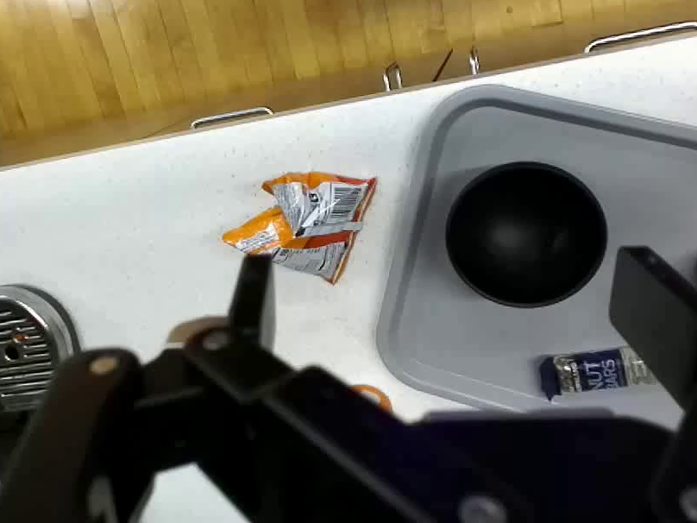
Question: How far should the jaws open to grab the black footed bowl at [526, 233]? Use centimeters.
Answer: 12 centimeters.

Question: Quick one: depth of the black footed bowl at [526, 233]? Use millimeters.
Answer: 547 millimeters.

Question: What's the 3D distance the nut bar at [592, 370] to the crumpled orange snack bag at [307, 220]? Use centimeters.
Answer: 29 centimeters.

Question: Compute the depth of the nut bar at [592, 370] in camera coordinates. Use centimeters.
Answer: 57 centimeters.

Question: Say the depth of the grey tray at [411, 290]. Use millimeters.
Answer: 605 millimeters.

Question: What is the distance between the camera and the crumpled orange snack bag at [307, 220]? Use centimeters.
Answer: 55 centimeters.

